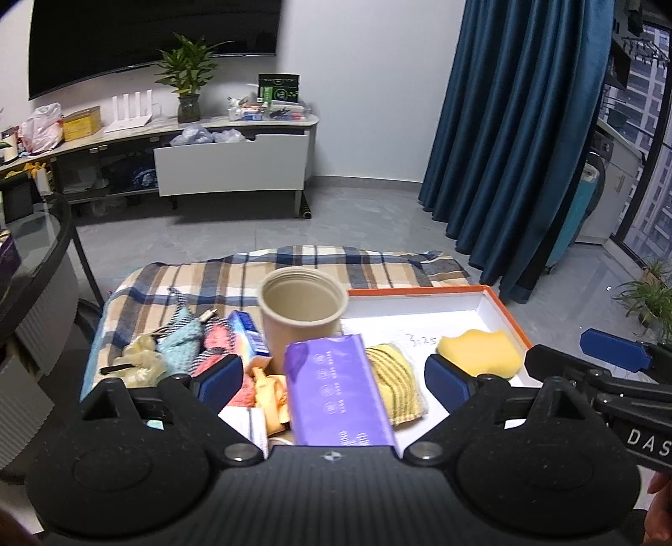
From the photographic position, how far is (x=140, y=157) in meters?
1.120

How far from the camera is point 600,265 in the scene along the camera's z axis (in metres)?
1.643

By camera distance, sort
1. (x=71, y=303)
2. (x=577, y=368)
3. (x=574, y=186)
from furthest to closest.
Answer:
(x=574, y=186)
(x=71, y=303)
(x=577, y=368)

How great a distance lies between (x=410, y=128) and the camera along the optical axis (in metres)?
1.622

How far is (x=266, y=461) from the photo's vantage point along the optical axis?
0.183 feet

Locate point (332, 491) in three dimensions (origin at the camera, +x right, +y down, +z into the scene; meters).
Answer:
(0.000, 0.037, 0.047)

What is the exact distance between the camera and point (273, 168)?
1.162 m

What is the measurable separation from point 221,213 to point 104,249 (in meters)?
0.590

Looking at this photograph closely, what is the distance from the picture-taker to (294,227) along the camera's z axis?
1.387 m

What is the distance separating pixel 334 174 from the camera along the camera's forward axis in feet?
5.756

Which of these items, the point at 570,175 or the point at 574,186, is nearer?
the point at 570,175

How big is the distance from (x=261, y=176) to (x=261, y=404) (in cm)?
107.5

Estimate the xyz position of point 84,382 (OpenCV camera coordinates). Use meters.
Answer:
(-0.324, 0.126, 0.294)

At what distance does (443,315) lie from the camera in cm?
45.0

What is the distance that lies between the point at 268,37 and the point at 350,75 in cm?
47.9

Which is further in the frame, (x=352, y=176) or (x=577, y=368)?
(x=352, y=176)

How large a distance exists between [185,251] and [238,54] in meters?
0.958

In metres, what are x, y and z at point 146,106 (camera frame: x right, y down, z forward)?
(-0.931, -0.881, 1.154)

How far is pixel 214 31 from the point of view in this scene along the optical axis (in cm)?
101.0

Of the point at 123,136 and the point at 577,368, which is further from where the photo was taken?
the point at 123,136

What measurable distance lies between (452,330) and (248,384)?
0.971 ft

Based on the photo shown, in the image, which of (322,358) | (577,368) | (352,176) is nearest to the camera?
(577,368)

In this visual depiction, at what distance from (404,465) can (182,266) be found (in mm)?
498
